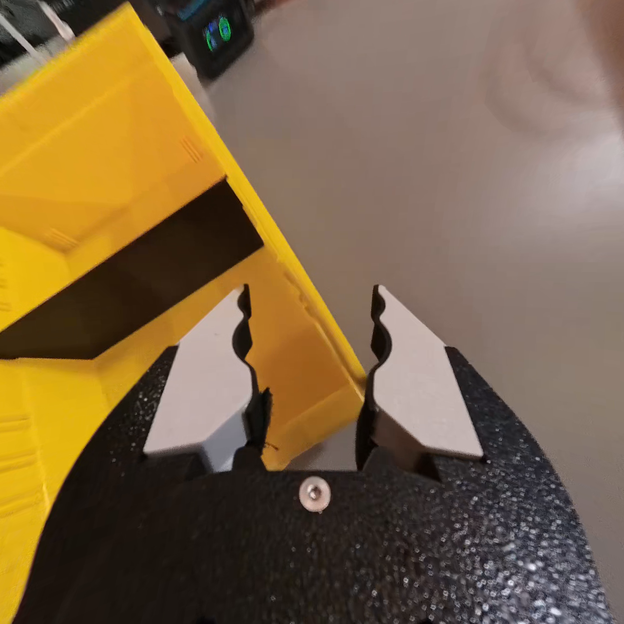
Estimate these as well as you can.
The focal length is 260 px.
point <73, 383> z-depth: 20.1 cm.
point <416, 313> z-depth: 18.5 cm.
point <354, 151> z-depth: 23.1 cm.
point <136, 139> z-depth: 22.2 cm.
